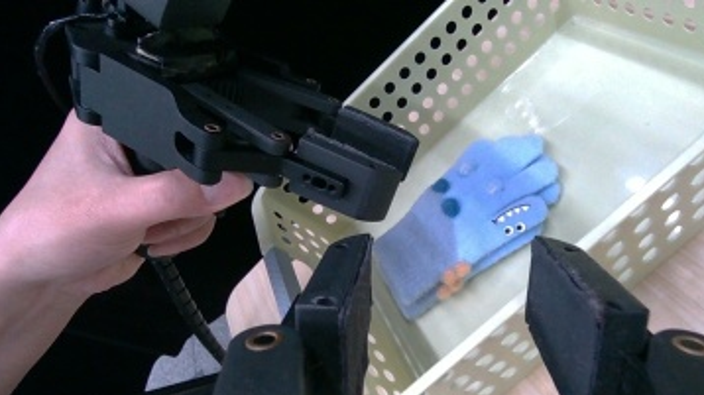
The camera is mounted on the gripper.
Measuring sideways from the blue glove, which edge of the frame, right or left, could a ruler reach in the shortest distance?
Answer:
Right.
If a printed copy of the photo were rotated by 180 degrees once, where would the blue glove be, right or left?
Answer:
Left.
